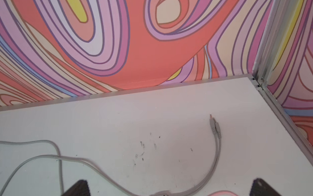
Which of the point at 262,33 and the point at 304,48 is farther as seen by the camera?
the point at 262,33

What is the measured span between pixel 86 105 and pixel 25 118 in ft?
0.484

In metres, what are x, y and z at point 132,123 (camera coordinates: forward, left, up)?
(0.399, 0.054, -0.054)

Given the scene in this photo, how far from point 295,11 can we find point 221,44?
0.166 m

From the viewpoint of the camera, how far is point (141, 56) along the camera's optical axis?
44.6 cm

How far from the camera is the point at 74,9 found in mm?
373

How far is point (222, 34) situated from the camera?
41.3cm

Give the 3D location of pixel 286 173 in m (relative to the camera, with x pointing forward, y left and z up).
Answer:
(0.278, -0.226, -0.122)

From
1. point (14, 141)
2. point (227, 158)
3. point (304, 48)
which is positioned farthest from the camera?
point (14, 141)

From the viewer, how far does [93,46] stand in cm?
42.7

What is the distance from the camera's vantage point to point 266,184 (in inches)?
3.31

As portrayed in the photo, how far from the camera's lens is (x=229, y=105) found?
1.291 feet

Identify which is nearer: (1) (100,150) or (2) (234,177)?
(2) (234,177)

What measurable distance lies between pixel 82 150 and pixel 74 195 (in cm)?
31.2

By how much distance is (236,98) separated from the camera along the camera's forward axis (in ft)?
1.334

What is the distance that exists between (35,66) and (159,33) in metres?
0.328

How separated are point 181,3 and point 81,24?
0.230 m

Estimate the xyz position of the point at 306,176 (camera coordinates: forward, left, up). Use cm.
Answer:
(27.0, -25.5, -12.4)

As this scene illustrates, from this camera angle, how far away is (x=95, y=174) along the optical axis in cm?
32.8

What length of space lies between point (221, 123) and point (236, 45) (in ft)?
0.689

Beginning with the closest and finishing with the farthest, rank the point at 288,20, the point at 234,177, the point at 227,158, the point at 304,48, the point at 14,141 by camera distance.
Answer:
the point at 234,177, the point at 227,158, the point at 304,48, the point at 288,20, the point at 14,141

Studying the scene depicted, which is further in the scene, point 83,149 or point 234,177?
point 83,149

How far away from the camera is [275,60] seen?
0.428 m
